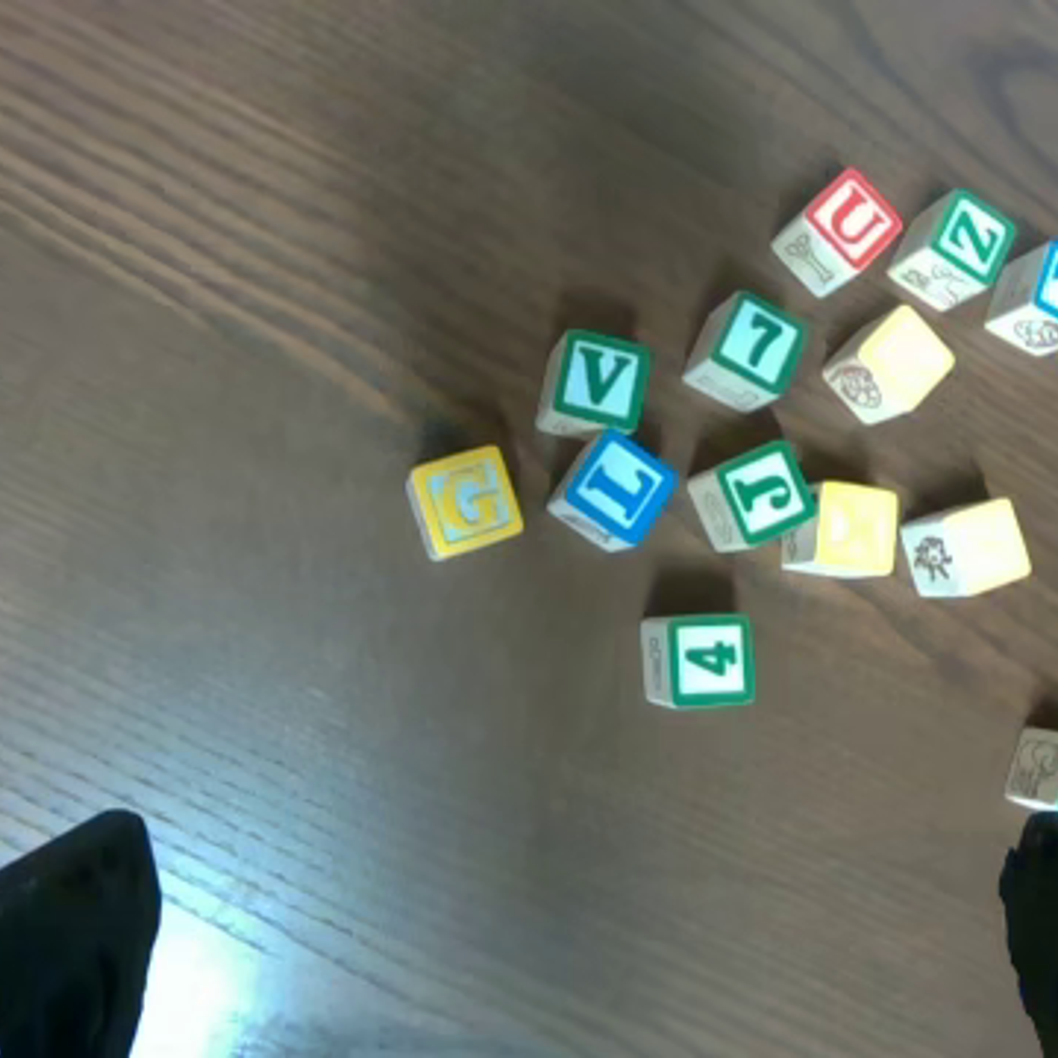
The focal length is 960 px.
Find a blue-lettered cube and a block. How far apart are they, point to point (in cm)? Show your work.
Blue-lettered cube: at (609, 501), depth ≈ 32.0 cm
Block: at (891, 365), depth ≈ 34.9 cm
Offset across the image ≈ 11.6 cm
Depth offset = 34.9 − 32.0 = 2.9 cm
Distance = √(offset across the image² + depth offset²) = √(11.6² + 2.9²) = 12.0 cm
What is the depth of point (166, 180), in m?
0.328
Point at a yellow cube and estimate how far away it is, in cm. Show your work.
Position in the image: (839, 545)
Edge pixels: (802, 525), (896, 536)
Size in the image = √((896 − 802)² + (536 − 525)²) = 95 px
Real size ≈ 3.5 cm
Distance from the camera = focal length × real size / size in the image = 960 × 3.5 / 95 = 35.4 cm
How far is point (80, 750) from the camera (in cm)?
30.6
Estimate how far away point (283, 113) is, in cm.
33.9
